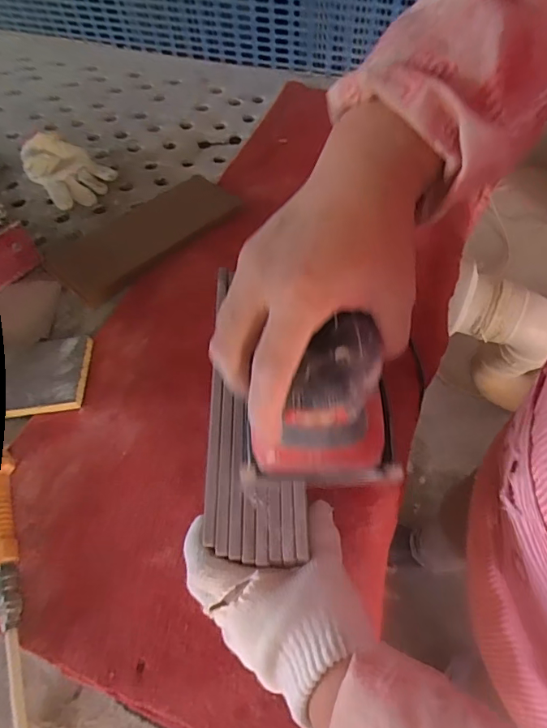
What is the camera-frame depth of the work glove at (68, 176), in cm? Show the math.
Edge pixels: (25, 141), (106, 193)
Physical span across the line of sight ≈ 15.9 cm
Span in the image = sqrt((106 - 25)^2 + (193 - 141)^2) = 96 px
Focal length ≈ 460 px
Distance = focal length * physical span / span in the image = 460 * 15.9 / 96 = 76.2 cm
